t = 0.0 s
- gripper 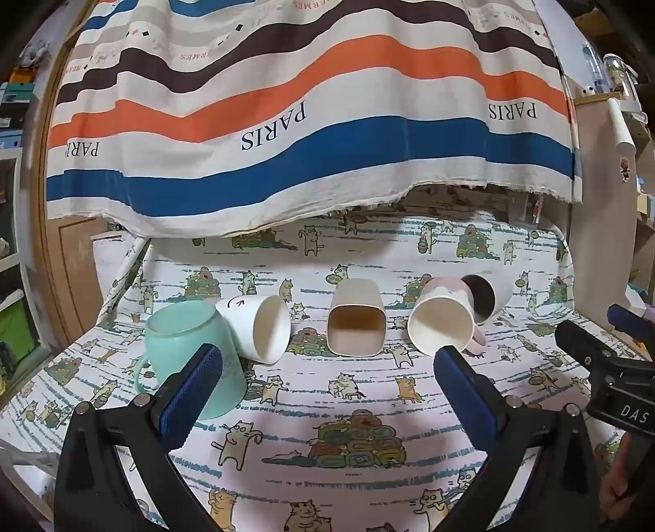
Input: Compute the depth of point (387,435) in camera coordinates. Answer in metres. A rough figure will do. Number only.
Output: 0.17
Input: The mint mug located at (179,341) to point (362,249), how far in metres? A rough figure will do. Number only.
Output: 0.31
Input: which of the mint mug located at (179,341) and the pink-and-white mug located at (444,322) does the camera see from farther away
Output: pink-and-white mug
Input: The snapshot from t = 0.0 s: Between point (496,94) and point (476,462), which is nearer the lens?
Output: point (476,462)
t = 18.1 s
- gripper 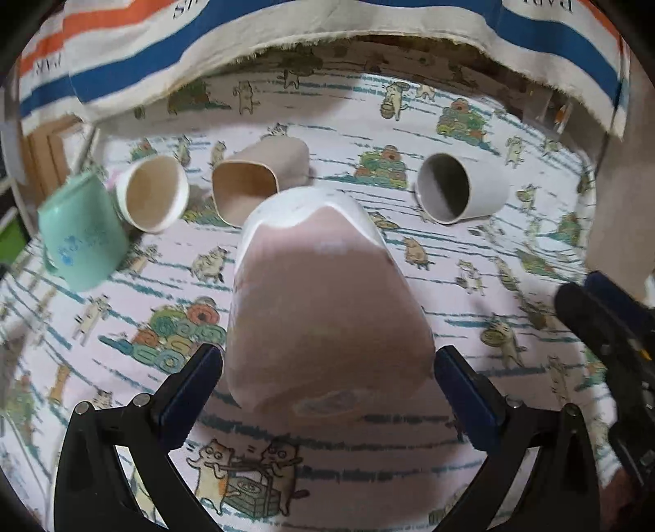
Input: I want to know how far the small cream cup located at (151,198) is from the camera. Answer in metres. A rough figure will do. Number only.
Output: 0.21
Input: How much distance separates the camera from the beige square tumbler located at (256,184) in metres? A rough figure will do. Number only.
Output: 0.26
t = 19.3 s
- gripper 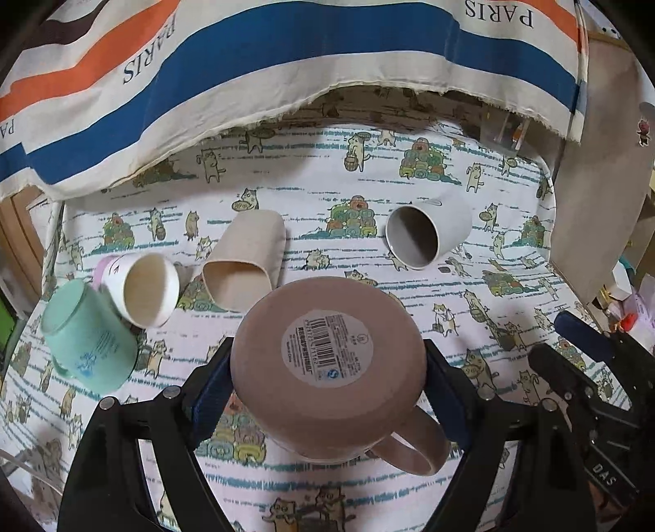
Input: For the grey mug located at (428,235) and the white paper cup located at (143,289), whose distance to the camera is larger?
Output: grey mug
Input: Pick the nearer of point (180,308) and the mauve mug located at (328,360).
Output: mauve mug located at (328,360)
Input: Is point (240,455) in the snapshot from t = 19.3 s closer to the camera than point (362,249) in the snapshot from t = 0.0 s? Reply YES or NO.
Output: YES
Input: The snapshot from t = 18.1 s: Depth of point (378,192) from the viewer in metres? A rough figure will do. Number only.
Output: 0.31
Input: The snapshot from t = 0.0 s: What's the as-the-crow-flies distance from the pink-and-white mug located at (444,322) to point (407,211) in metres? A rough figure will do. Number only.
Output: 0.25
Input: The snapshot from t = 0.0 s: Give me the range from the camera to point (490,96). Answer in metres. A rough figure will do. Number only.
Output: 0.33
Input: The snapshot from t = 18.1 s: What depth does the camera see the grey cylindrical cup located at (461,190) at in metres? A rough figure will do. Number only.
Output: 0.29
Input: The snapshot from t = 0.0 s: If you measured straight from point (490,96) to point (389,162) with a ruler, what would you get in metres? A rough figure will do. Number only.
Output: 0.34
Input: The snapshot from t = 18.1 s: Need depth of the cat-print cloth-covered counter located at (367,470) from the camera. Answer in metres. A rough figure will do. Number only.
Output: 0.10
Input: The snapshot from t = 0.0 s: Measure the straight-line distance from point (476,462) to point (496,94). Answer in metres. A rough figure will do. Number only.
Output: 0.59
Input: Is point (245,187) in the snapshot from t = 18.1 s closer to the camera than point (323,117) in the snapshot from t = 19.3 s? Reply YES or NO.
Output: YES
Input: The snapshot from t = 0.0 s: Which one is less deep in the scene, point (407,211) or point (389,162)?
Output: point (389,162)
